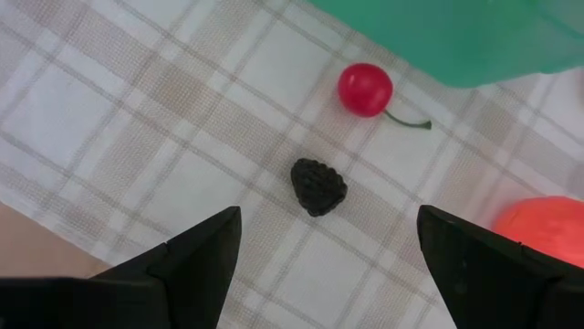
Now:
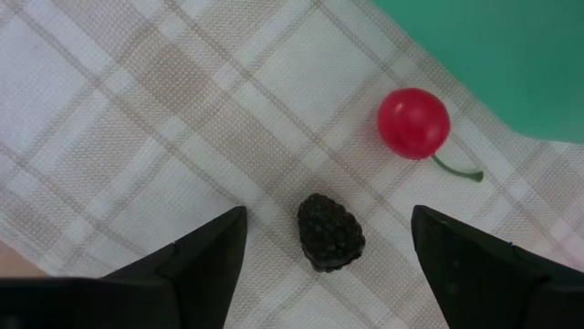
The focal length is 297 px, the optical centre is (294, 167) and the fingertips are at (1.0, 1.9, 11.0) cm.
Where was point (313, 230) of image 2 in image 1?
[303, 183]
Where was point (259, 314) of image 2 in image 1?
[274, 267]
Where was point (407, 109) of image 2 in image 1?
[358, 80]
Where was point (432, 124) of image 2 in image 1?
[379, 88]
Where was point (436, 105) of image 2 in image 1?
[378, 72]
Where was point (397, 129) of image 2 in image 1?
[353, 97]
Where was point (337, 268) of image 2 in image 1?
[328, 209]
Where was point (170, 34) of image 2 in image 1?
[169, 57]
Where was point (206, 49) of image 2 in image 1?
[198, 64]
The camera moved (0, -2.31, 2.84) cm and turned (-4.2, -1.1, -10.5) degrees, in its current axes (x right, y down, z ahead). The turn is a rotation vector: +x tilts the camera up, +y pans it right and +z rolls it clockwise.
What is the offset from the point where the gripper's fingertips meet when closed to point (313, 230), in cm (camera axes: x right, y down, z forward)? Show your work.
Match in image 1: (303, 183)
Lens distortion: small
Without the rotation = (303, 183) rotated by (4.2, 1.1, 10.5) degrees = (308, 163)
Shift in y = 163 - 230 = -67 px
Pixels from centre = 163 - 167 = -4 px
Depth = (focal length × move down - pixels from centre × move ahead) / shift = (297 × (-2.31) - (-4) × 2.84) / (-67) = (-686.07 - (-11.36)) / (-67) = -674.71 / (-67) = 10.1 cm
Right of the camera = (x - centre x) × depth / focal length = (313 - 294) × 10.1 / 297 = 0.6 cm
Down from the camera = (y - centre y) × depth / focal length = (230 - 167) × 10.1 / 297 = 2.1 cm
Offset = (right, down, depth) - fingertips = (0.6, 2.1, 10.1) - (1.0, 1.9, 11.0) = (-0.4, 0.2, -0.9) cm
If I closed now, would that point be between the fingertips? yes
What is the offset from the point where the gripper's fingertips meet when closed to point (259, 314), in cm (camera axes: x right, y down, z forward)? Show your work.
Match in image 1: (274, 267)
Lens distortion: small
Without the rotation = (274, 267) rotated by (4.2, 1.1, 10.5) degrees = (265, 239)
Shift in y = 239 - 314 = -75 px
Pixels from centre = 239 - 167 = 72 px
Depth = (focal length × move down - pixels from centre × move ahead) / shift = (297 × (-2.31) - 72 × 2.84) / (-75) = (-686.07 - 204.48) / (-75) = -890.55 / (-75) = 11.9 cm
Right of the camera = (x - centre x) × depth / focal length = (259 - 294) × 11.9 / 297 = -1.4 cm
Down from the camera = (y - centre y) × depth / focal length = (314 - 167) × 11.9 / 297 = 5.9 cm
Offset = (right, down, depth) - fingertips = (-1.4, 5.9, 11.9) - (1.0, 1.9, 11.0) = (-2.4, 4.0, 0.9) cm
If I closed now, would that point be between the fingertips? no
